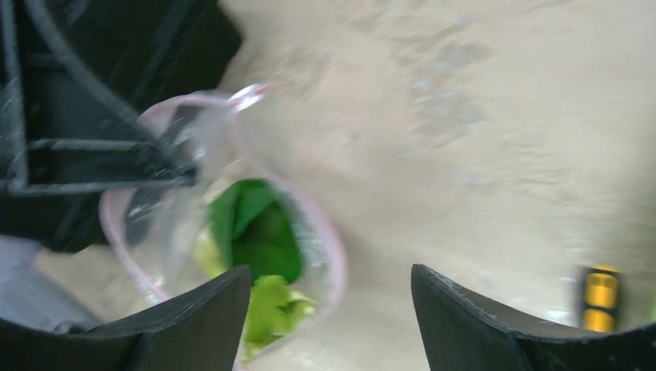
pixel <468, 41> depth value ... 42 centimetres
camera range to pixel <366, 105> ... 45 centimetres
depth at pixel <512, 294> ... 33 centimetres
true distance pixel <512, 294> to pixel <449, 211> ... 10 centimetres
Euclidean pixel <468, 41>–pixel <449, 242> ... 26 centimetres
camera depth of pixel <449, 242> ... 37 centimetres
